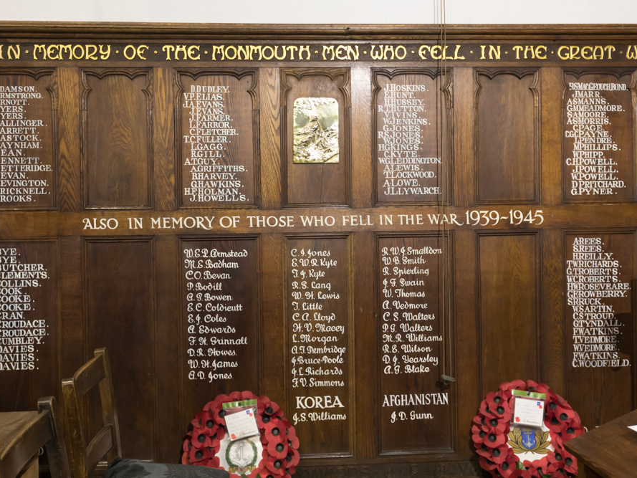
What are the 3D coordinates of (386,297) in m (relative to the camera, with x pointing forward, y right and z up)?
(3.00, 0.43, -0.37)

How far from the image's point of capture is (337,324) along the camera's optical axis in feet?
9.77

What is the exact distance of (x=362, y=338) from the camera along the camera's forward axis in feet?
9.76

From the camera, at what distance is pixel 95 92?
9.45 ft

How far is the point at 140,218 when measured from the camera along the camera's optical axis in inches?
114

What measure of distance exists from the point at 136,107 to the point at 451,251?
2163 mm

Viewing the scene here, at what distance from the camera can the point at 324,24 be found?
2.90 metres

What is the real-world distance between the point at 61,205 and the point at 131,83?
2.81ft

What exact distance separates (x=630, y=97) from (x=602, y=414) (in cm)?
205

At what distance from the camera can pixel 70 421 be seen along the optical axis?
6.22ft

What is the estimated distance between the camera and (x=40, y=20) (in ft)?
9.30

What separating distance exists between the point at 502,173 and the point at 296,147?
1325 mm

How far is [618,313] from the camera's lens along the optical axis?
3046 millimetres

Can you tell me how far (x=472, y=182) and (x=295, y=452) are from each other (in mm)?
1982

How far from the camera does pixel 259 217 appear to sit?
2.93 meters

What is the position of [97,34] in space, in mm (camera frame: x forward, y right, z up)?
(2842, -1335, 1240)

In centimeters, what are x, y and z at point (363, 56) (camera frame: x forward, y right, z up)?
(294, 28, 114)

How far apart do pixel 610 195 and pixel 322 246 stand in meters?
1.88
